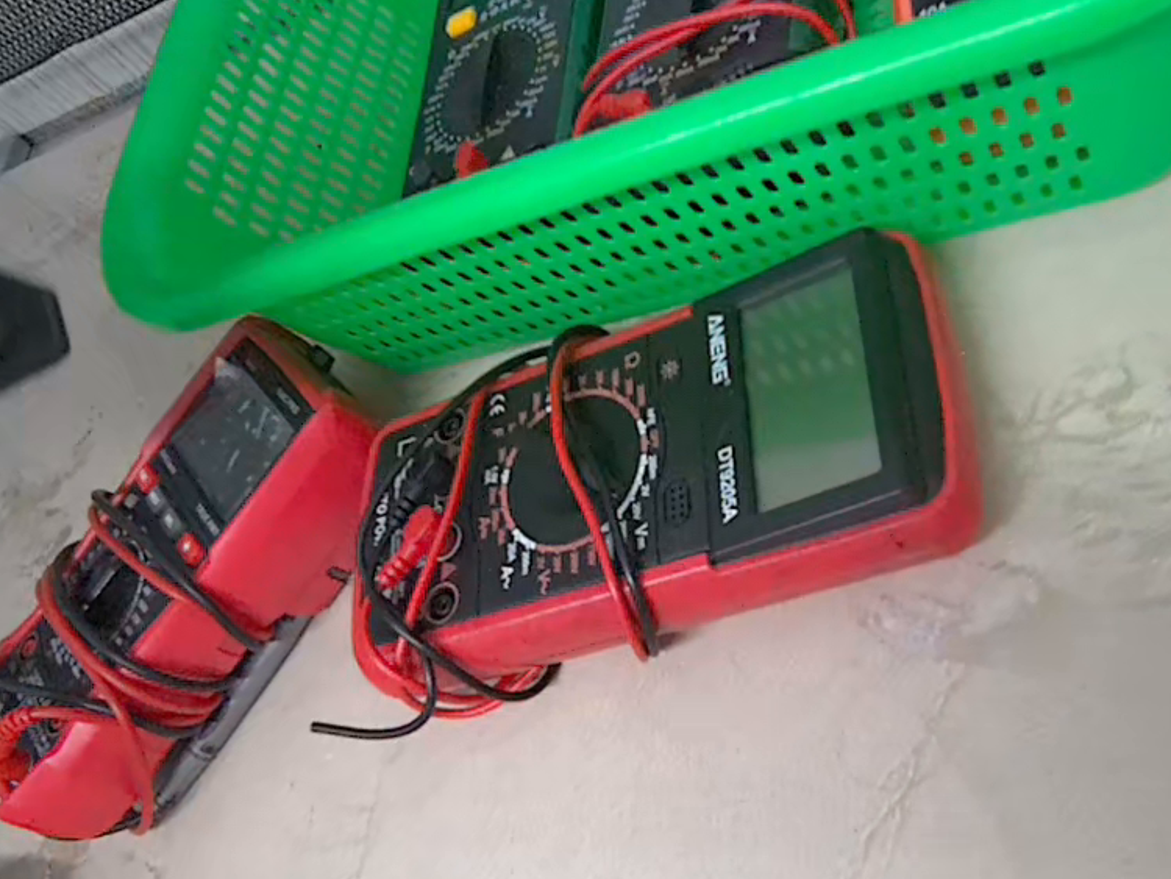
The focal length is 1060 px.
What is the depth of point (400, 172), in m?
0.439
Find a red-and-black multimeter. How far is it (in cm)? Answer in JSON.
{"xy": [768, 420], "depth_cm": 27.8}
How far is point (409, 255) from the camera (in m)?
0.285
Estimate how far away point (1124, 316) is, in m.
0.277
